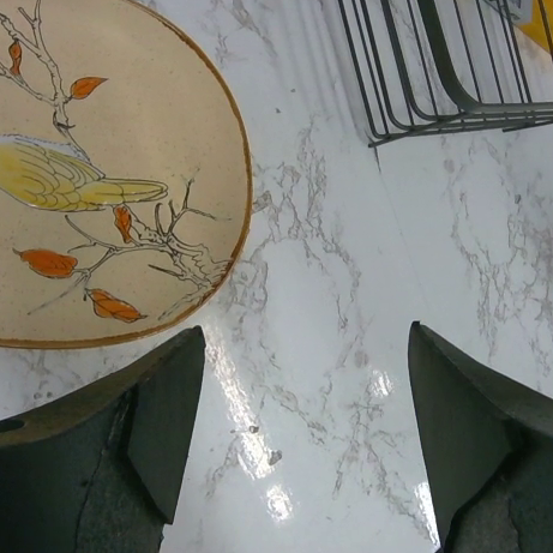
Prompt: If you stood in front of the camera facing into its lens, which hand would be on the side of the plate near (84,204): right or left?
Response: Right

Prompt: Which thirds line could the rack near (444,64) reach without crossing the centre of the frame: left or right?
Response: Right

